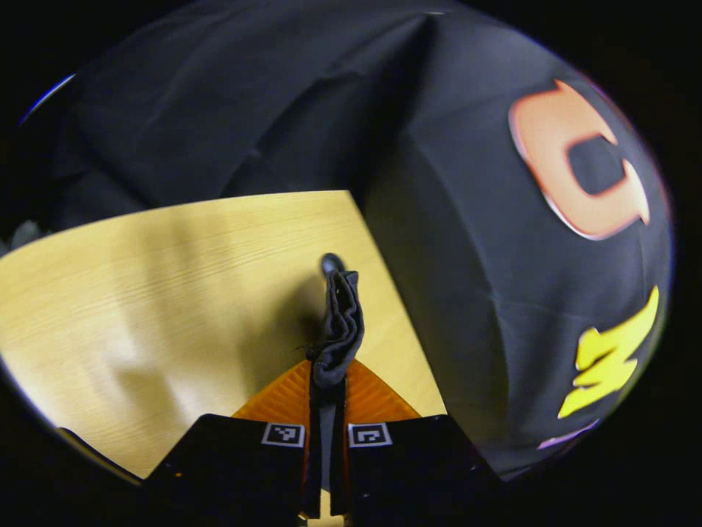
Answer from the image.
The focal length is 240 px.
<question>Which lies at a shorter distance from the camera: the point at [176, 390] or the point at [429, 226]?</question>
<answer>point at [176, 390]</answer>
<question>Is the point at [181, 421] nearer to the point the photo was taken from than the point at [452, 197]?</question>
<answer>Yes</answer>
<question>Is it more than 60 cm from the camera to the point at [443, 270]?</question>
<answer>No</answer>
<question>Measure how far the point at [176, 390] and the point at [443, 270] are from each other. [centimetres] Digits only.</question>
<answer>44.2</answer>
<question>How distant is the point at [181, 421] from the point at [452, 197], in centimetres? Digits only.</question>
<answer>51.0</answer>
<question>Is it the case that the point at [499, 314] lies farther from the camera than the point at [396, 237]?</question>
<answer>No</answer>
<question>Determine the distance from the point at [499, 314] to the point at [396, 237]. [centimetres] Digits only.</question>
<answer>25.4</answer>
